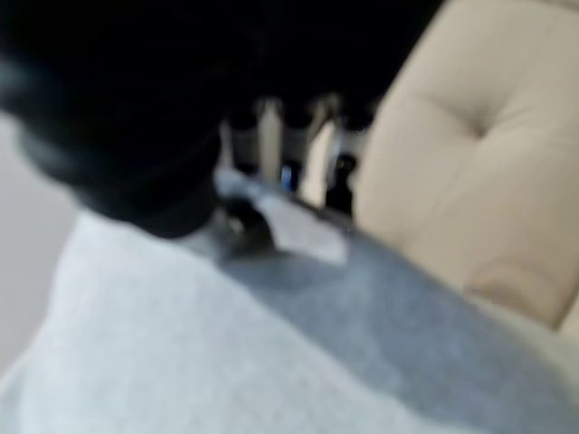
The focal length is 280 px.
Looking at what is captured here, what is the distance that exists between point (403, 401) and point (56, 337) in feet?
0.380

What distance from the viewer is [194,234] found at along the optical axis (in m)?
0.081

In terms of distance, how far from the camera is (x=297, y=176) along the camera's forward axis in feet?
0.438

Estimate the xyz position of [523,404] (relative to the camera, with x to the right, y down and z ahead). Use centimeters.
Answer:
(7.2, 5.1, 8.2)

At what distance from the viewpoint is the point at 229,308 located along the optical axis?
10.0 cm

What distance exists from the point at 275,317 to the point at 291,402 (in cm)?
2.5

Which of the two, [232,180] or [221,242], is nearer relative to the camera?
[221,242]

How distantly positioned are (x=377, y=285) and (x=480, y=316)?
0.036 metres

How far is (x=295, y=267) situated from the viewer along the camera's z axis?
105 mm

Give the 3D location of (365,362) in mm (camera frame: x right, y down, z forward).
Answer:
(28, 41, 89)

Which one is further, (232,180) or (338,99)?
(232,180)

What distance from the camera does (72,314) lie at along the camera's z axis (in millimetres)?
103

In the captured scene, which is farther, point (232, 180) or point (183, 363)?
point (232, 180)

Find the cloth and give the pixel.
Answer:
[226, 363]

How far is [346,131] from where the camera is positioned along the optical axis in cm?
10.6

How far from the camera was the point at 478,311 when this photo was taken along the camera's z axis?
0.331ft

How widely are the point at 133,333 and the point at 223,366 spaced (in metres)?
0.034

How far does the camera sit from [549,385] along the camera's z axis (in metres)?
0.087
